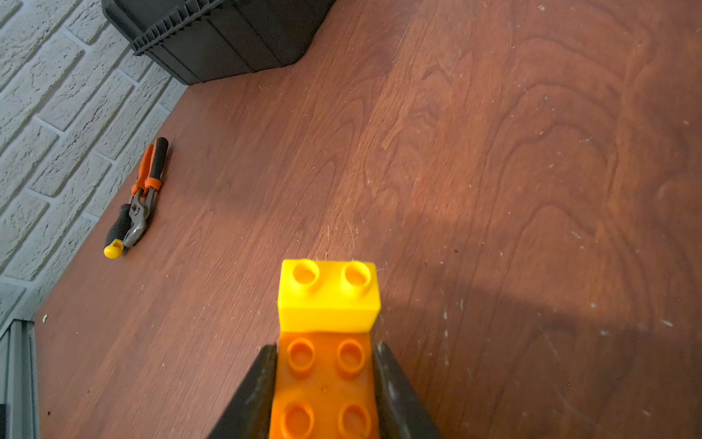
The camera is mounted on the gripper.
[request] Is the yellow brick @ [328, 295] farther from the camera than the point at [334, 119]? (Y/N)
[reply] N
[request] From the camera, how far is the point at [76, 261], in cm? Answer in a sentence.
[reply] In camera coordinates, the point at [76, 261] has a depth of 43.3 centimeters.
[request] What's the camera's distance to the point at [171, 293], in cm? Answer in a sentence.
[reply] The picture puts the point at [171, 293] at a depth of 25.7 centimeters.
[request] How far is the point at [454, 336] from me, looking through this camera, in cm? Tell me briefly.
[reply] The point at [454, 336] sits 13.3 centimeters from the camera.
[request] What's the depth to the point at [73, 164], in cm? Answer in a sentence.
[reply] By my estimate, the point at [73, 164] is 47.8 centimeters from the camera.
